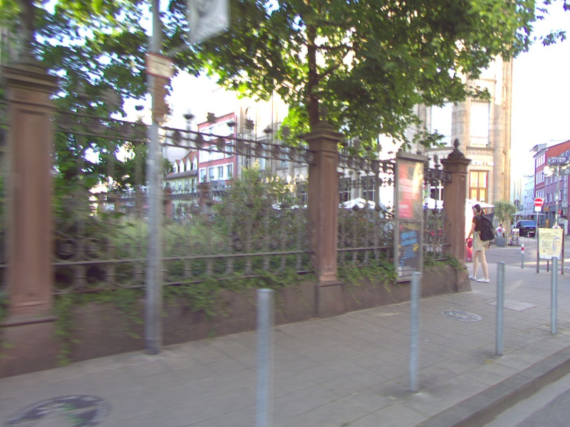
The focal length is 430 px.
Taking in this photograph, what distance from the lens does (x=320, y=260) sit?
5702 mm

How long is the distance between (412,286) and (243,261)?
3015 mm

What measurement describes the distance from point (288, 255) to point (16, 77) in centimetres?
377

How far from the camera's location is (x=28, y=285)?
3659mm

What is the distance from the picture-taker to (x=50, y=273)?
3.84 m

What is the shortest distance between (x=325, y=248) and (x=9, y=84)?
3.79 metres

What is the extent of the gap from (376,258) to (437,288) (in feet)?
4.83

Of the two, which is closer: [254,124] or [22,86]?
[22,86]

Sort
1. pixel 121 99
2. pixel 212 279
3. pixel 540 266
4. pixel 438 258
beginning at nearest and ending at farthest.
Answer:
pixel 121 99 < pixel 212 279 < pixel 438 258 < pixel 540 266

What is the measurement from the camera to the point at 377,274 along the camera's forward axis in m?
6.35

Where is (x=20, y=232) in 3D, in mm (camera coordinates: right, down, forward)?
(-2173, 153, 3642)

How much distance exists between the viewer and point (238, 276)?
5039mm

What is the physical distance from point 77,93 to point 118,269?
6.09 feet

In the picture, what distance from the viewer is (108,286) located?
418 cm

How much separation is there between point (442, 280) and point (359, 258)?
1844 mm

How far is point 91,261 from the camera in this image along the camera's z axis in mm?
4472

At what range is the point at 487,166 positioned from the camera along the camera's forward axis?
1323 inches

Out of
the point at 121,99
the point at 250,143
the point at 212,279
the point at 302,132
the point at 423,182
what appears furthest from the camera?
the point at 423,182

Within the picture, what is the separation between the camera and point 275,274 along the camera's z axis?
5285mm

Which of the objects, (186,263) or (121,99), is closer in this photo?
(121,99)

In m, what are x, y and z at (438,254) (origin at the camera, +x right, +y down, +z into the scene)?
(2.82, 0.72, 7.70)

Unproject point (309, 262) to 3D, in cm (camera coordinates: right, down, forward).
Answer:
(35, 65, 582)

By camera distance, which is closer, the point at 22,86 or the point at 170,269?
the point at 22,86
